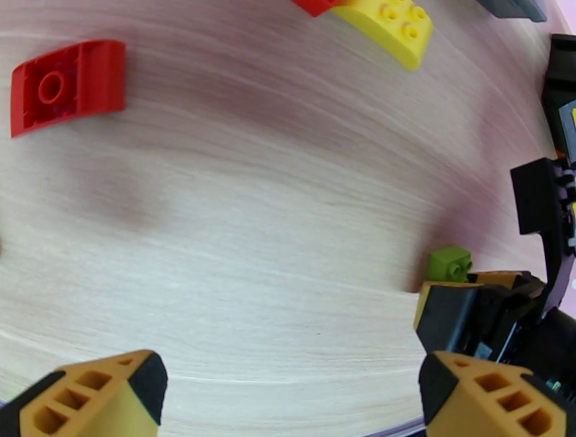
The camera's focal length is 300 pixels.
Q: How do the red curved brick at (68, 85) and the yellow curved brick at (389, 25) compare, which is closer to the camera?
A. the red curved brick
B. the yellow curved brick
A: A
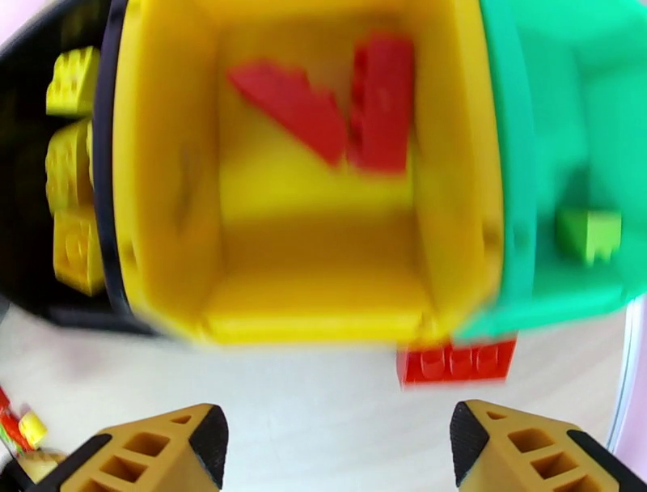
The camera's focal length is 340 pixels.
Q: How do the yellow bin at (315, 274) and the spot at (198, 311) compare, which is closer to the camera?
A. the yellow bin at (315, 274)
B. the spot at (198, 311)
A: B
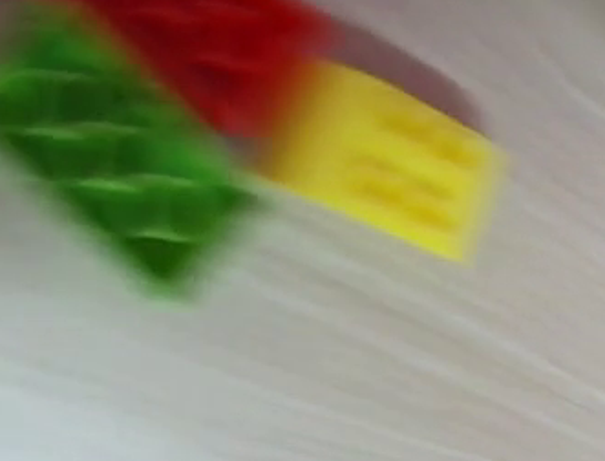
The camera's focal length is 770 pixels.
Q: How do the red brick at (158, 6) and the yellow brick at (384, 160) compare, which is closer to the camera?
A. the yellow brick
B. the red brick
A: B
